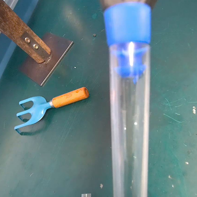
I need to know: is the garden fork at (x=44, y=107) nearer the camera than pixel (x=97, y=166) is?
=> No
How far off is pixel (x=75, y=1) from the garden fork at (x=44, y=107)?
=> Approximately 35.1 centimetres
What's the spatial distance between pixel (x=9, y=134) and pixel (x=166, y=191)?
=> Approximately 37.4 centimetres
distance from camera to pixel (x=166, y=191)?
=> Approximately 19.2 centimetres
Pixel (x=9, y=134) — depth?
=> Approximately 41.4 centimetres
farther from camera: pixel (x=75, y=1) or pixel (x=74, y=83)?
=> Pixel (x=75, y=1)
